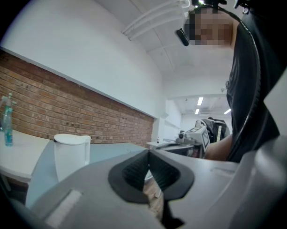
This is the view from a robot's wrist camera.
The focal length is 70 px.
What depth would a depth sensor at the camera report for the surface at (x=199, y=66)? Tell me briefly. The surface at (x=199, y=66) sits about 1.65 m away.
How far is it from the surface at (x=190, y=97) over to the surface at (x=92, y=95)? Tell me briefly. I get 2.30 m.
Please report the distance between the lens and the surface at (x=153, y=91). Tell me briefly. I'd say 1.85 m.
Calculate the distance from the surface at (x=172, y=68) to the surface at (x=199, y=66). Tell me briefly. 0.92 m
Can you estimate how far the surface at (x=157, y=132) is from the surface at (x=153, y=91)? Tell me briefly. About 1.15 m.
